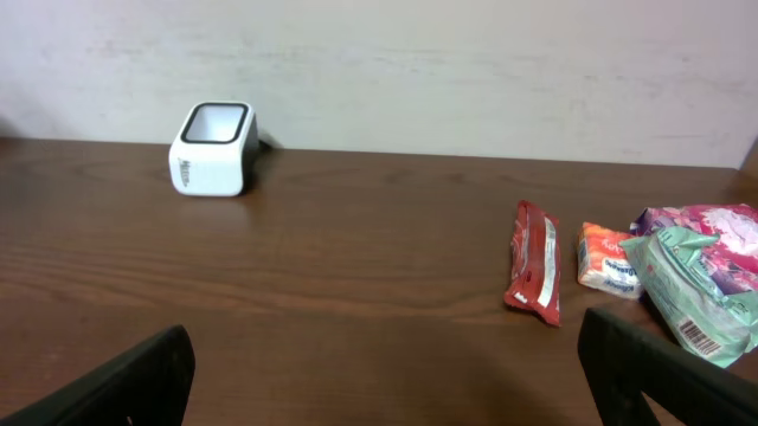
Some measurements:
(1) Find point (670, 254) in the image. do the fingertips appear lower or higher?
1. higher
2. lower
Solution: 2.
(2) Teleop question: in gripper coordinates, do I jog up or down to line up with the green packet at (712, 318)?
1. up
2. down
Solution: 2.
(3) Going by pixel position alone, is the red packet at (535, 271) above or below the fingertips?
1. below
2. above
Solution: 2.
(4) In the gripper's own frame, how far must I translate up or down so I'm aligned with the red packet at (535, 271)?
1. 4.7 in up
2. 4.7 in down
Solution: 2.
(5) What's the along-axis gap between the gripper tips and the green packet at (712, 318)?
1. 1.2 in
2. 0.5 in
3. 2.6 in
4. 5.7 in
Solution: 4.
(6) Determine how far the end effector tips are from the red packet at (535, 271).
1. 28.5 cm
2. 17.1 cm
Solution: 1.
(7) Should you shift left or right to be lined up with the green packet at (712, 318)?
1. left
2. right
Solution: 2.
